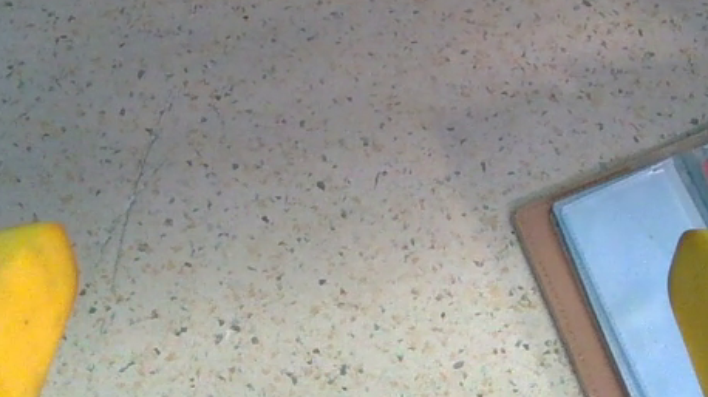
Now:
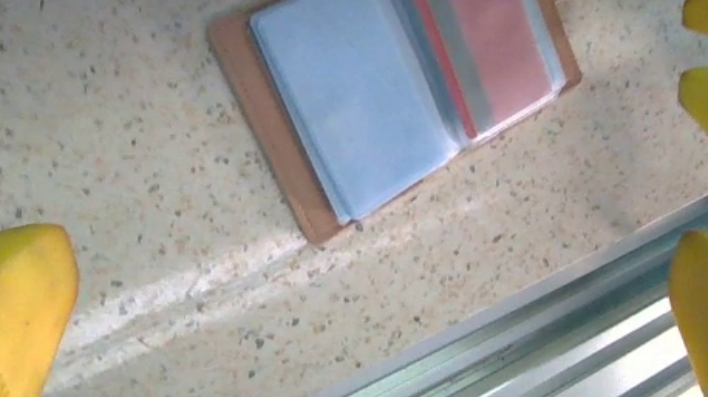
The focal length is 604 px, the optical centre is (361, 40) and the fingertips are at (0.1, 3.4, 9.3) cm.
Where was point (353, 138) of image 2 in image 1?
[659, 341]
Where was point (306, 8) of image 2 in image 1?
[606, 199]
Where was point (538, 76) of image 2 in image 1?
out of view
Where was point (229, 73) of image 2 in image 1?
[531, 257]
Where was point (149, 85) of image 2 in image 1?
[458, 261]
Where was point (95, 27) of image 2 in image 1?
[416, 203]
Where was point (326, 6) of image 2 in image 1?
[626, 199]
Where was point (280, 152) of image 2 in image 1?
[581, 345]
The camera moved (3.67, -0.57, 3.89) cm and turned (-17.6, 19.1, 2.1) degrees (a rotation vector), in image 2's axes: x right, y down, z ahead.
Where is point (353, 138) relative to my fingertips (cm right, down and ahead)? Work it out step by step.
Match in image 1: (659, 341)
Lens distortion: small
With the camera's turn undone = (659, 341) rotated by (17.6, -19.1, -2.1) degrees = (427, 111)
Disparity in x = 427 - 353 = 74 px
Pixels from centre = 427 - 361 = 66 px
Depth = (focal length × move right - pixels from centre × move ahead) / disparity = (604 × 3.67 - 66 × 3.89) / 74 = (2216.68 - 256.74) / 74 = 1959.94 / 74 = 26.5 cm
Right of the camera = (x - centre x) × depth / focal length = (353 - 361) × 26.5 / 604 = -0.4 cm
Down from the camera = (y - centre y) × depth / focal length = (138 - 40) × 26.5 / 604 = 4.3 cm
Offset = (right, down, depth) - fingertips = (-0.4, 4.3, 26.5) - (0.1, 3.4, 9.3) = (-0.5, 0.9, 17.2) cm
Is that point where the fingertips would close? no
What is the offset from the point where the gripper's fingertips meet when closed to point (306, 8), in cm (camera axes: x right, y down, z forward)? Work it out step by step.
Match in image 1: (606, 199)
Lens distortion: small
With the camera's turn undone = (606, 199) rotated by (17.6, -19.1, -2.1) degrees = (389, -1)
Disparity in x = 389 - 306 = 83 px
Pixels from centre = 389 - 361 = 28 px
Depth = (focal length × move right - pixels from centre × move ahead) / disparity = (604 × 3.67 - 28 × 3.89) / 83 = (2216.68 - 108.92) / 83 = 2107.76 / 83 = 25.4 cm
Right of the camera = (x - centre x) × depth / focal length = (306 - 361) × 25.4 / 604 = -2.3 cm
Down from the camera = (y - centre y) × depth / focal length = (8 - 40) × 25.4 / 604 = -1.3 cm
Offset = (right, down, depth) - fingertips = (-2.3, -1.3, 25.4) - (0.1, 3.4, 9.3) = (-2.4, -4.7, 16.1) cm
Is that point where the fingertips would close? no
